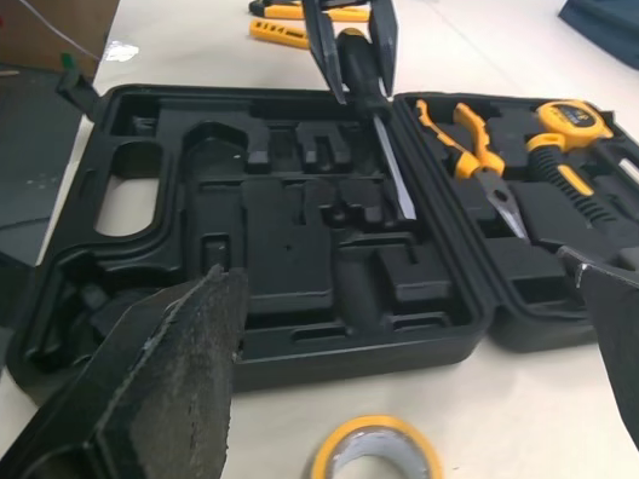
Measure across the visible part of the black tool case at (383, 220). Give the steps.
Real size ≈ 28.6 cm
Edge pixels: (53, 239), (573, 210)
Apparent size = √((573 − 53)² + (239 − 210)²) = 521 px
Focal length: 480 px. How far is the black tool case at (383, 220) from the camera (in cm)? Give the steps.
Distance = focal length × real size / apparent size = 480 × 28.6 / 521 = 26.3 cm
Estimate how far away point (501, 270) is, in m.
0.245
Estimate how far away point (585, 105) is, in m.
0.413
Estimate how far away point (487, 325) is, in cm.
21.8
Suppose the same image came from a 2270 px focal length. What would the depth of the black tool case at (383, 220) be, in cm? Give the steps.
Distance = focal length × real size / apparent size = 2270 × 28.6 / 521 = 124.6 cm
